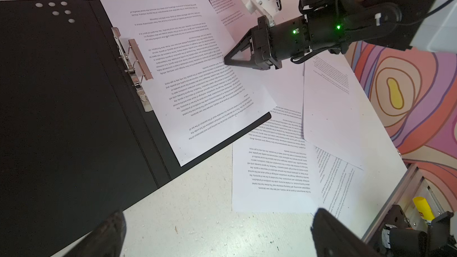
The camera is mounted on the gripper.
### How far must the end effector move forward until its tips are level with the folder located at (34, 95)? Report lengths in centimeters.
16.2 centimeters

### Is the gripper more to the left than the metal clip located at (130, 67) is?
no

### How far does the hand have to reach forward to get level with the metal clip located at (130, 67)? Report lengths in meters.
0.238 meters

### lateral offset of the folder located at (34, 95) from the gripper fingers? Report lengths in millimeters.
left: 228 millimeters

